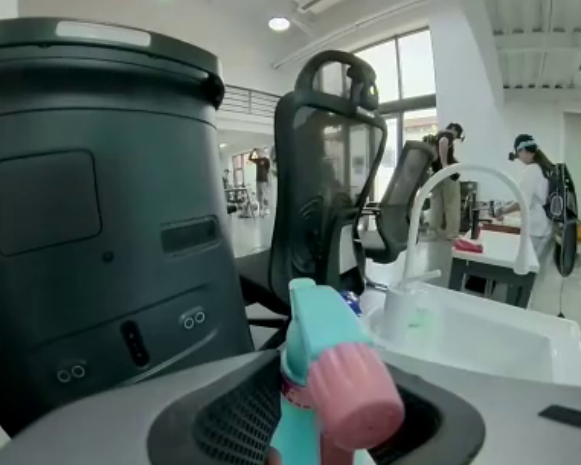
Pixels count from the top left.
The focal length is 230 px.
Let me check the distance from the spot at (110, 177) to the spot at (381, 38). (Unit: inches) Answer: 251.0 inches
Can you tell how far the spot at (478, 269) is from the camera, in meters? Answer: 0.874 meters
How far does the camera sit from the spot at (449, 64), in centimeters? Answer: 330.2 centimeters
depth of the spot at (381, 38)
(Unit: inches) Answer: 165.9 inches
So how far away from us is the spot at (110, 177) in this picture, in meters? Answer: 0.289 meters
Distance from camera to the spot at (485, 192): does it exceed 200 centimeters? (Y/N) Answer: Y
